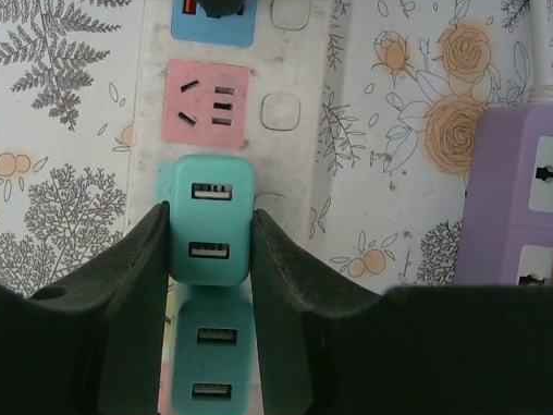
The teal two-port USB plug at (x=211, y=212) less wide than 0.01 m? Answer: No.
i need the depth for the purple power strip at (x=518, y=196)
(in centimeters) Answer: I'd say 19.0 cm.
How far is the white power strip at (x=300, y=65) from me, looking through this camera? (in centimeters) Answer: It's about 17.8 cm away.
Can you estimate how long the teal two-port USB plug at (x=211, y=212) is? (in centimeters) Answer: around 3.9 cm
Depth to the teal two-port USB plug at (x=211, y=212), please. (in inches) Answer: About 5.1 in from the camera.
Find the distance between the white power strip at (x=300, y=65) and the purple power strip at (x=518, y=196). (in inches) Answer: Roughly 4.5 in.
